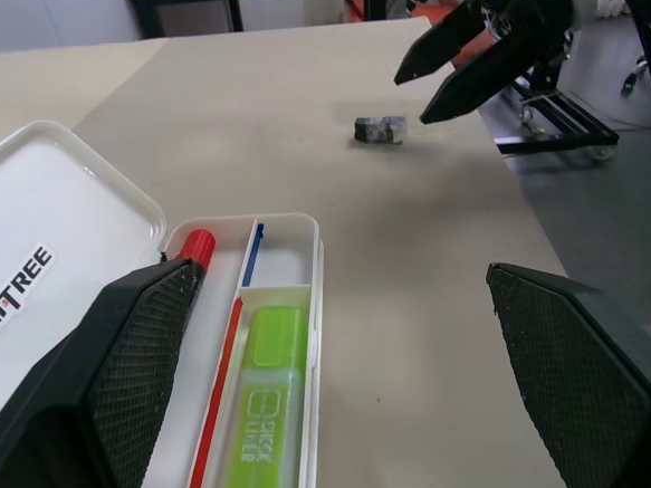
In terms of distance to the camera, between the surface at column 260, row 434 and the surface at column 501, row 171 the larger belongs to the surface at column 501, row 171.
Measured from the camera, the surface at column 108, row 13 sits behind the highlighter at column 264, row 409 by seventy centimetres.
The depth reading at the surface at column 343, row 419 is seventeen centimetres.
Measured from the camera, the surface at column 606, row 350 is six centimetres away.
